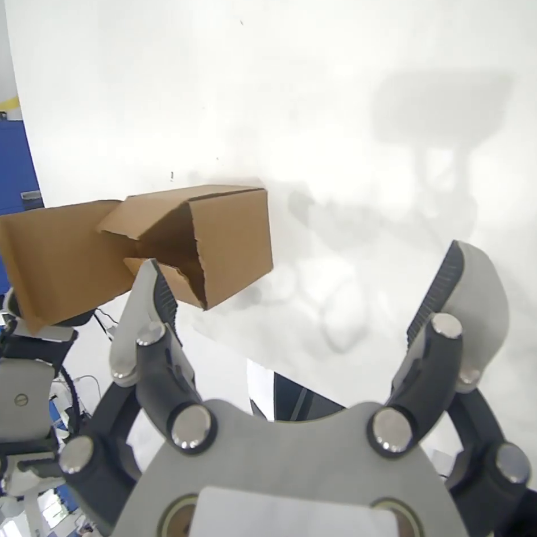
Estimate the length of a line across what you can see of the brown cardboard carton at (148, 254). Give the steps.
Real span ≈ 19.0 cm
Endpoints: (7, 274), (269, 238)
Apparent span = √((269 − 7)² + (274 − 238)²) = 264 px
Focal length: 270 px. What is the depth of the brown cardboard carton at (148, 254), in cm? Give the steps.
Depth = focal length × real span ÷ apparent span = 270 × 19.0 ÷ 264 = 19.4 cm
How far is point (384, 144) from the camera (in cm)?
17.9
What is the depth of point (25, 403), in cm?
17.4
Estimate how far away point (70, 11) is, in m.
0.32
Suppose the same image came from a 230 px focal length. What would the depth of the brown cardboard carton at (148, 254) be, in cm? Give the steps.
Depth = focal length × real span ÷ apparent span = 230 × 19.0 ÷ 264 = 16.6 cm
